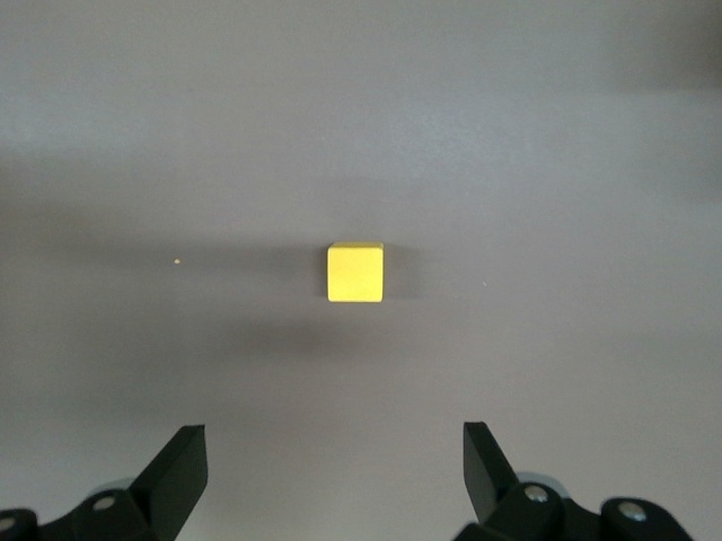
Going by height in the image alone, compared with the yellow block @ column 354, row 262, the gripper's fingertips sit lower.
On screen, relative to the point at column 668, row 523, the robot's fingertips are higher.
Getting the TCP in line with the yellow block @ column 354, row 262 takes 0.5 cm right and 4.1 cm up.
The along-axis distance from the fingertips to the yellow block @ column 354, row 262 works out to 24.5 cm.
